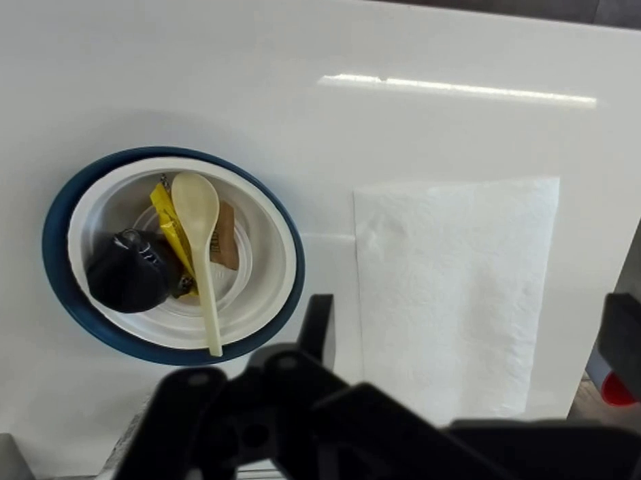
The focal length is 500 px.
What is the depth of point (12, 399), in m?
0.46
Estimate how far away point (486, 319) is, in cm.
49.5
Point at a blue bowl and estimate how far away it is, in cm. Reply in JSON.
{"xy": [58, 251], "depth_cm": 34.4}
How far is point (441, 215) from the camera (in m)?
0.44
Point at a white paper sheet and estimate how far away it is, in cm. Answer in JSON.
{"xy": [454, 271], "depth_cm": 46.3}
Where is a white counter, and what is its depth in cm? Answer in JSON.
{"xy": [245, 81], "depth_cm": 36.7}
